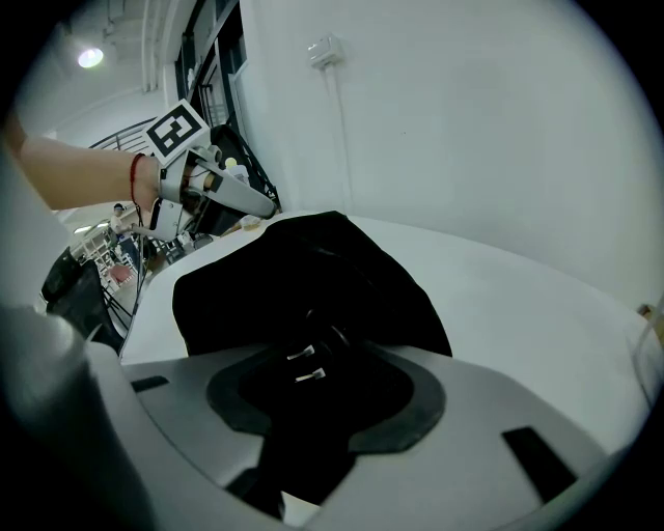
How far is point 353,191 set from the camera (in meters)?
0.46

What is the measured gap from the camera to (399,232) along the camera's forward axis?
1.038 feet

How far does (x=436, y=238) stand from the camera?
27.3 centimetres

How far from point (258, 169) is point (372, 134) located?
0.55 meters

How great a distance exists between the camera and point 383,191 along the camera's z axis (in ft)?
1.32

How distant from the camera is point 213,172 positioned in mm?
139

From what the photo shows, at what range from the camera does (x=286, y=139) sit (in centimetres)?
50.5

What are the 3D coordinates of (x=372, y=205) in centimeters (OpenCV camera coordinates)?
(13.2, -16.7, 44.7)

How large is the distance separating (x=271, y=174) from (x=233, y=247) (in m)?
0.43

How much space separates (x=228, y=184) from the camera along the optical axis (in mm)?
151

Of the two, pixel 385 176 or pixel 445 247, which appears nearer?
pixel 445 247

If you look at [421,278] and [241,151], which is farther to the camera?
[241,151]

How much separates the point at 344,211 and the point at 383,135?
0.856ft

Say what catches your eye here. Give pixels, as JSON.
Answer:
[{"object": "bag", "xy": [310, 269]}]

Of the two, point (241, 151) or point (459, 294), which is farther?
point (241, 151)

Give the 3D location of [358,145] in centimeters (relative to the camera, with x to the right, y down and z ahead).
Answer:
(8.1, -32.2, 37.3)

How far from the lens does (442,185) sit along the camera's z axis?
298 mm

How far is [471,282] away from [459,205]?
0.777 feet
